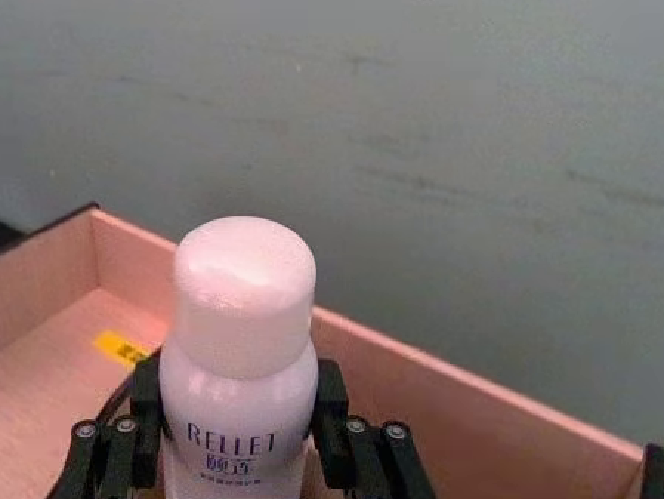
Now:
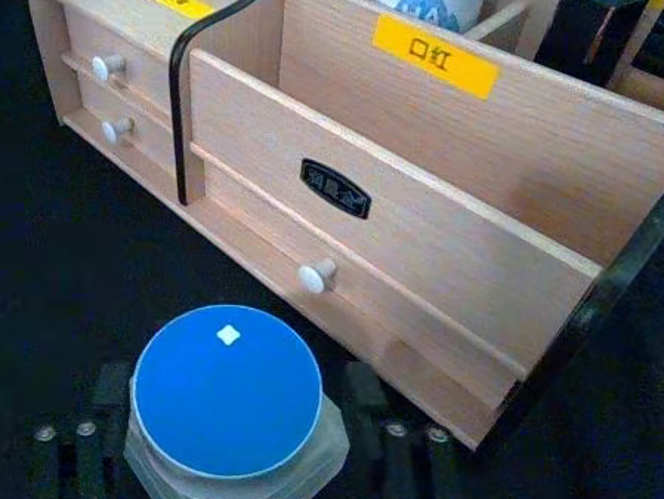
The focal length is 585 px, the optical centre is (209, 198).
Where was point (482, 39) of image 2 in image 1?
out of view
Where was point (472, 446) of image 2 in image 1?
out of view
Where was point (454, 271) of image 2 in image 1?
out of view
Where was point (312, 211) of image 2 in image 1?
out of view
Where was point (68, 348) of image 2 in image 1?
out of view
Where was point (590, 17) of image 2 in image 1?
out of view
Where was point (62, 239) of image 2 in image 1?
out of view
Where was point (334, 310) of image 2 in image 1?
out of view
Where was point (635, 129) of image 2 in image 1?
out of view
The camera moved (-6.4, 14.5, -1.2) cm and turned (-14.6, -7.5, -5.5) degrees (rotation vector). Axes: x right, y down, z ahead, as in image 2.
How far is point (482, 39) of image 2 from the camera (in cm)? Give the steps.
Match in image 1: out of view, so can't triangulate
Depth by eye ≈ 21.9 cm
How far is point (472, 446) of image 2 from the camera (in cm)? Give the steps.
Match in image 1: out of view, so can't triangulate
Depth by eye ≈ 20.1 cm
